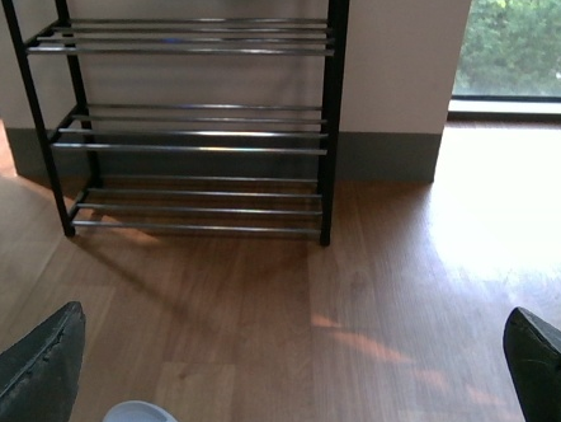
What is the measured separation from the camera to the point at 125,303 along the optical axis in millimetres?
816

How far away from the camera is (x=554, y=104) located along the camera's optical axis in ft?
4.703

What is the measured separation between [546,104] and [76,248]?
1282 mm

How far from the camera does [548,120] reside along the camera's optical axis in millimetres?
1430

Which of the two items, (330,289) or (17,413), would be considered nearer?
(17,413)

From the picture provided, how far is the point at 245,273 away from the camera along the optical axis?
0.879 metres

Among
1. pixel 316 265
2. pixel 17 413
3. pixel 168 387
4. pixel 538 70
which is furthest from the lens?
pixel 538 70

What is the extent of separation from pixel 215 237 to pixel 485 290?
0.486 metres

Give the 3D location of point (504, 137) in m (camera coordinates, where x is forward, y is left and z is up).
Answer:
(1.344, -0.583, 0.191)

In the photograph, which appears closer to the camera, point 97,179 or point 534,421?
point 534,421

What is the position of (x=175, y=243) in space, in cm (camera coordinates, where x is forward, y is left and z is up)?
(94.9, 19.8, -6.1)

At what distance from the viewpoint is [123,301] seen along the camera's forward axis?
2.685ft

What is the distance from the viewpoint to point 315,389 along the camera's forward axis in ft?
2.279

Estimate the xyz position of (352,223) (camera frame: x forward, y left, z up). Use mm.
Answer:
(1013, -141, -24)

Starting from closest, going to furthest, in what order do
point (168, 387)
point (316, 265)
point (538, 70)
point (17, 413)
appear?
point (17, 413), point (168, 387), point (316, 265), point (538, 70)

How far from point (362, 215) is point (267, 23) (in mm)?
420

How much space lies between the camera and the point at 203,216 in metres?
1.024

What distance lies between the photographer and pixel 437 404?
2.236ft

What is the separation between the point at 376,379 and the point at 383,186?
51.8 centimetres

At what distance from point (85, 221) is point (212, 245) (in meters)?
0.276

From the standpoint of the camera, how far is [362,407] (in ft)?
2.211

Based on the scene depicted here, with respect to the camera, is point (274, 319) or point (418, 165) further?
point (418, 165)

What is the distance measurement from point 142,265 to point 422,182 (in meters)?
0.637
